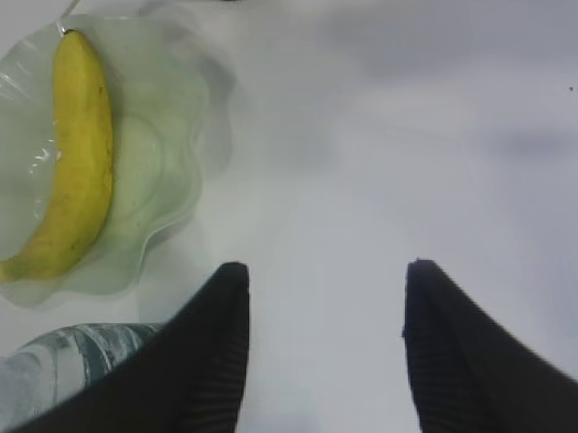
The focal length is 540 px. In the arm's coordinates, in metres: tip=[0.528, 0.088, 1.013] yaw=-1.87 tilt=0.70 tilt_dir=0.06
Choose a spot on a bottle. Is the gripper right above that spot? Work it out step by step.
Bottle: pixel (8, 390)
Where the gripper would land: (426, 309)
Gap right in the picture ≈ -0.158 m
Gap up in the picture ≈ -0.035 m
Picture right, in the arm's axes = (cos(yaw), sin(yaw)) = (cos(-1.87), sin(-1.87)) = (-0.295, -0.956)
Picture up, in the arm's axes = (-sin(yaw), cos(yaw)) = (0.956, -0.295)
Move = gap right × picture right + gap up × picture up = -0.158 × (-0.295, -0.956) + (-0.035) × (0.956, -0.295) = (0.013, 0.161) m
New position = tip + move = (0.528, 0.088) + (0.013, 0.161) = (0.541, 0.249) m
Length of the move = √(0.013² + 0.161²) = 0.162 m
Lined up (within 0.02 m)? 0.162 ≥ 0.02, so no
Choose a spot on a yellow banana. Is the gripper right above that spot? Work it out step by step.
Yellow banana: pixel (68, 229)
Where the gripper would land: (426, 309)
Gap right in the picture ≈ -0.241 m
Gap up in the picture ≈ 0.051 m
Picture right, in the arm's axes = (cos(yaw), sin(yaw)) = (cos(-1.87), sin(-1.87)) = (-0.295, -0.956)
Picture up, in the arm's axes = (-sin(yaw), cos(yaw)) = (0.956, -0.295)
Move = gap right × picture right + gap up × picture up = -0.241 × (-0.295, -0.956) + 0.051 × (0.956, -0.295) = (0.120, 0.215) m
New position = tip + move = (0.528, 0.088) + (0.120, 0.215) = (0.648, 0.303) m
Length of the move = √(0.120² + 0.215²) = 0.246 m
Lined up (within 0.02 m)? 0.246 ≥ 0.02, so no
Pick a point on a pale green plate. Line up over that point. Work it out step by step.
Pale green plate: pixel (157, 91)
Where the gripper would land: (426, 309)
Gap right in the picture ≈ -0.204 m
Gap up in the picture ≈ 0.165 m
Picture right, in the arm's axes = (cos(yaw), sin(yaw)) = (cos(-1.87), sin(-1.87)) = (-0.295, -0.956)
Picture up, in the arm's axes = (-sin(yaw), cos(yaw)) = (0.956, -0.295)
Move = gap right × picture right + gap up × picture up = -0.204 × (-0.295, -0.956) + 0.165 × (0.956, -0.295) = (0.218, 0.146) m
New position = tip + move = (0.528, 0.088) + (0.218, 0.146) = (0.746, 0.234) m
Length of the move = √(0.218² + 0.146²) = 0.262 m
Already lined up (within 0.02 m)? 0.262 ≥ 0.02, so no
